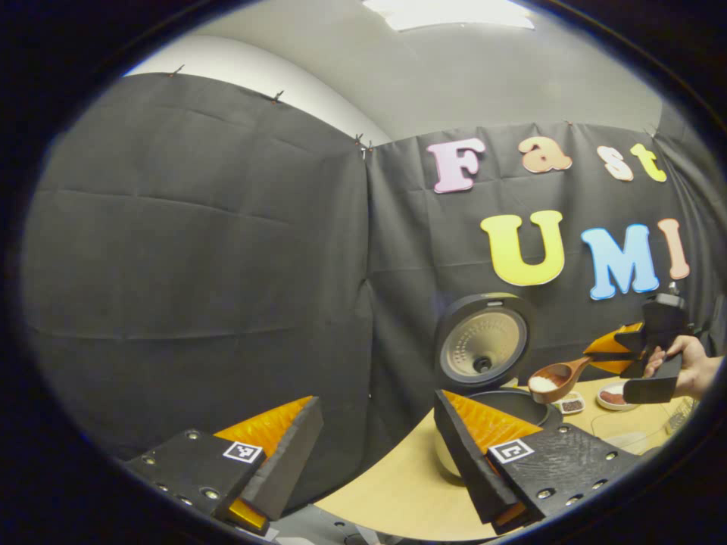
Between the point at (412, 99) and the point at (489, 332), the one lying at greater depth is the point at (412, 99).
In camera coordinates, the point at (521, 270) has a depth of 791 millimetres.
Straight-line distance, the point at (521, 270) to the point at (231, 301): 1016 millimetres.
